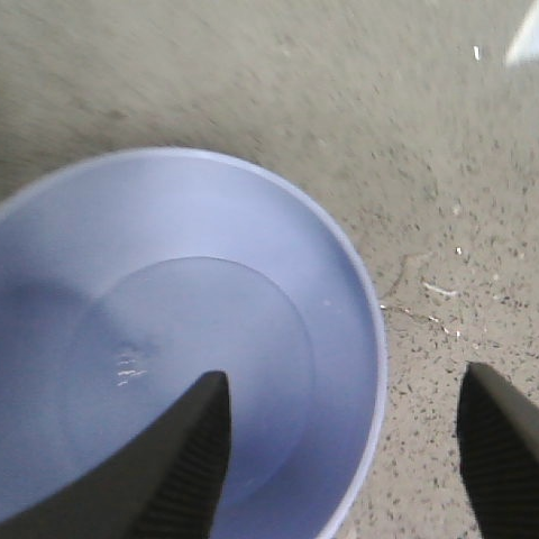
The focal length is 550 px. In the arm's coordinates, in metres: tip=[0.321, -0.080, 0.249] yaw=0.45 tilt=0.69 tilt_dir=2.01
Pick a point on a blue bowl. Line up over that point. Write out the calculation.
Blue bowl: at (151, 268)
Spot straight below the gripper: (350, 422)
Error right in the image ~ -0.085 m
Error up in the image ~ 0.070 m
Image right, in the arm's axes = (cos(yaw), sin(yaw)) = (cos(0.45), sin(0.45)) = (0.900, 0.435)
Image up, in the arm's axes = (-sin(yaw), cos(yaw)) = (-0.435, 0.900)
Move = error right * image right + error up * image up = -0.085 * (0.900, 0.435) + 0.070 * (-0.435, 0.900) = (-0.107, 0.026) m
New position = tip + move = (0.321, -0.080) + (-0.107, 0.026) = (0.214, -0.054) m
Distance to move = sqrt((-0.107)**2 + 0.026**2) = 0.110 m
Lined up before moving (within 0.02 m)? 0.110 >= 0.02, so no
